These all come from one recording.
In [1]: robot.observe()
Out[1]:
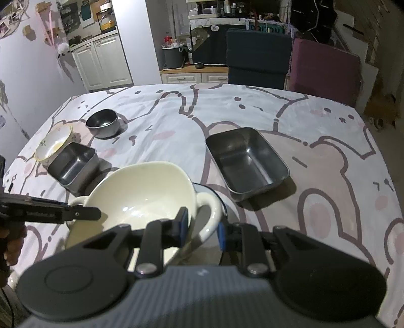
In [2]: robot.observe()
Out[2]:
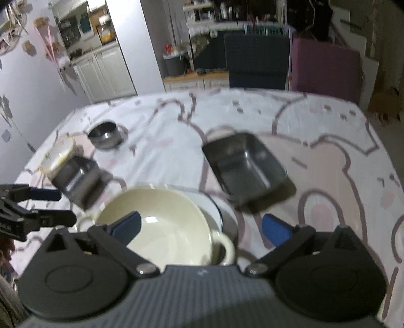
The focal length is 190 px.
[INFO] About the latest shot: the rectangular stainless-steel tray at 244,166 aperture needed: 10.6 cm
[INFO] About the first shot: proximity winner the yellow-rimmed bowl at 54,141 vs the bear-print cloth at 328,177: the bear-print cloth
